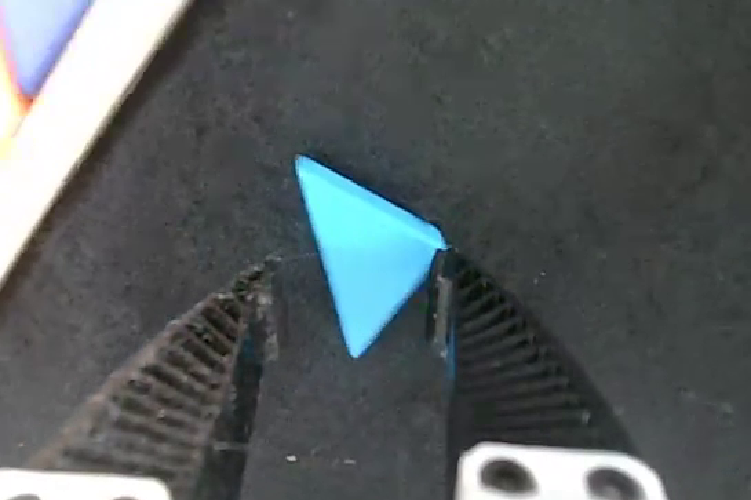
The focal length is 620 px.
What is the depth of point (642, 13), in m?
0.127
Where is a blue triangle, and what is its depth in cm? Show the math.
Position in the image: (376, 248)
Edges: (321, 258), (433, 226)
Apparent span = √((433 − 321)² + (258 − 226)²) = 116 px
Actual span ≈ 2.5 cm
Distance = focal length × actual span / apparent span = 620 × 2.5 / 116 = 13.4 cm
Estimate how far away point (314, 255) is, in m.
0.142
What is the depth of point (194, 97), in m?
0.127
